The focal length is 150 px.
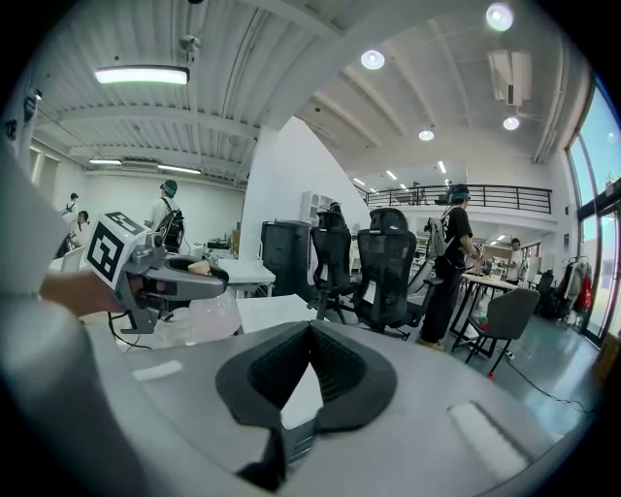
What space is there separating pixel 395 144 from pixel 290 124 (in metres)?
5.152

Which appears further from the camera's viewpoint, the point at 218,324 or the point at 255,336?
the point at 218,324

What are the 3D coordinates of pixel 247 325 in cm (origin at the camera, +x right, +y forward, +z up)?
(-27.6, 57.6, -34.3)

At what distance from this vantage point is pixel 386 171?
5.683 meters

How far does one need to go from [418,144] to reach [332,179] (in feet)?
14.891

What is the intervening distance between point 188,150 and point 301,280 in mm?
3878

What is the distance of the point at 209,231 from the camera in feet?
12.933

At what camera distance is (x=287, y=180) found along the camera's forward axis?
8.731ft

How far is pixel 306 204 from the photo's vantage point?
291.4cm

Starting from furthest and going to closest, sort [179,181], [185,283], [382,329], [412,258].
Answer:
1. [179,181]
2. [382,329]
3. [412,258]
4. [185,283]

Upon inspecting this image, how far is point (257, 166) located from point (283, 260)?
127.7 cm

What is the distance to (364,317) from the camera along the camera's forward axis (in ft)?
3.308

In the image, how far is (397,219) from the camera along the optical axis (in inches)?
32.98

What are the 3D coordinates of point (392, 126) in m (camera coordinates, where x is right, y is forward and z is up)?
(3.332, 4.470, 4.941)

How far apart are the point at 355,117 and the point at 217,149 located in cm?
523.0

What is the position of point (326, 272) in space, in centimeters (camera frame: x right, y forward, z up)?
(15.6, 140.7, -23.5)

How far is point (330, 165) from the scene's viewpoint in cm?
319.1

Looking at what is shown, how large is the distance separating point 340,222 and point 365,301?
0.667 metres

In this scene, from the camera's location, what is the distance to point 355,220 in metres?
3.802

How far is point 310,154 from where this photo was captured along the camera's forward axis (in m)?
2.877

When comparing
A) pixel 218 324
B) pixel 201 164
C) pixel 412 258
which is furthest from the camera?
pixel 201 164

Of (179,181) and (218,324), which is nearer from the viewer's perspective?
(218,324)

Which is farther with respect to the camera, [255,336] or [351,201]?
[351,201]
